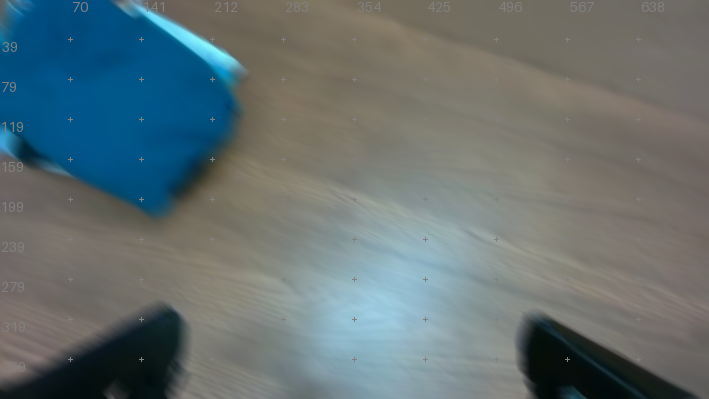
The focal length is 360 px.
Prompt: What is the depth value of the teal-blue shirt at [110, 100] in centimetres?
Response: 43.3 centimeters

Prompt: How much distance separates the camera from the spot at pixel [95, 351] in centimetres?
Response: 6.7 centimeters

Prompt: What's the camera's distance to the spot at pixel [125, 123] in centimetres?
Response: 43.8 centimeters

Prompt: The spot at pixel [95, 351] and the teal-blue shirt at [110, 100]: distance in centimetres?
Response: 46.9 centimeters

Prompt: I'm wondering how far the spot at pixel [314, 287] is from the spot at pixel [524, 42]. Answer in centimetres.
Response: 59.0 centimeters

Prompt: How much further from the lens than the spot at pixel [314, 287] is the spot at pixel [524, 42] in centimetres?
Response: 17.0 centimeters

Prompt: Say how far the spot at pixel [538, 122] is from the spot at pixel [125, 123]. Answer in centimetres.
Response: 65.7 centimeters

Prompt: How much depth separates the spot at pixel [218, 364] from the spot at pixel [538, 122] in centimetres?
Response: 19.9 centimeters

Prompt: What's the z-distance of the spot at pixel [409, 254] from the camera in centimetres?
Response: 53.9 centimeters

